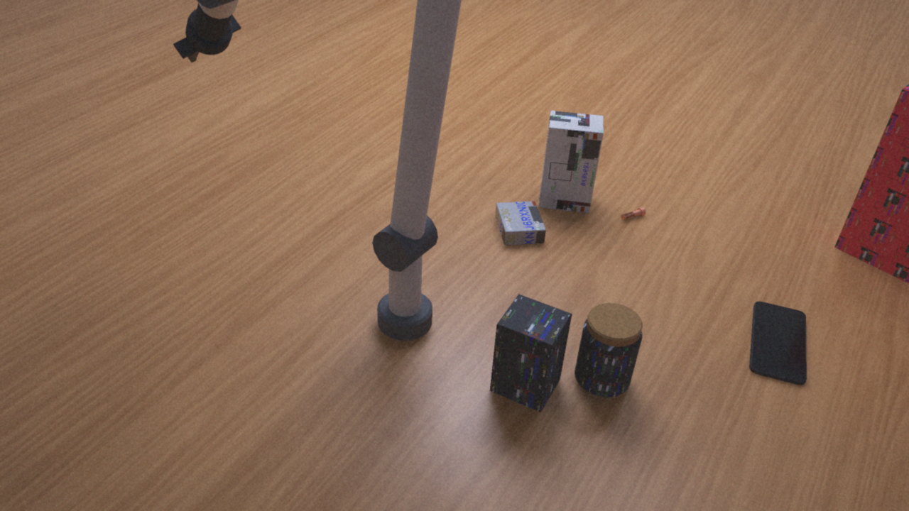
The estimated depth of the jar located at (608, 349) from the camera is 3 feet.
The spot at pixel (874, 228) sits 4 feet from the camera.
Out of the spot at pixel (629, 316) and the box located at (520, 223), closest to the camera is the spot at pixel (629, 316).
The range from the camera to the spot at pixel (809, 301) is 4 feet.
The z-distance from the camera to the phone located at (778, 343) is 4 feet.
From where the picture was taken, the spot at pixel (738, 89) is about 6 feet away.
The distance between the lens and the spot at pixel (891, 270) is 4 feet.
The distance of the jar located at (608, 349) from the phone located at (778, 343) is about 1 foot.
